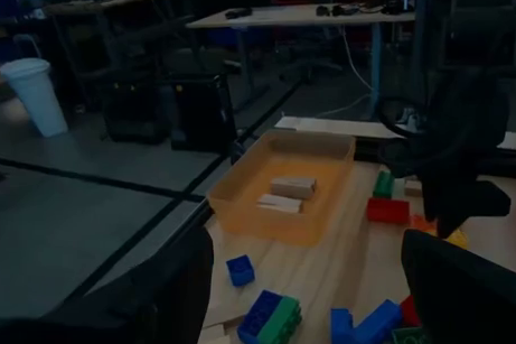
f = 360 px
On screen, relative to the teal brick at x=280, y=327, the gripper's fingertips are higher.
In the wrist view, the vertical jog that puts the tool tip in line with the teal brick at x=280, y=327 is 225 mm down.
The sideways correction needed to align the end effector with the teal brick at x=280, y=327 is 12 mm to the left.
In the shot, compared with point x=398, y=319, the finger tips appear higher.
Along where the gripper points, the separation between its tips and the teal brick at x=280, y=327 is 222 mm.
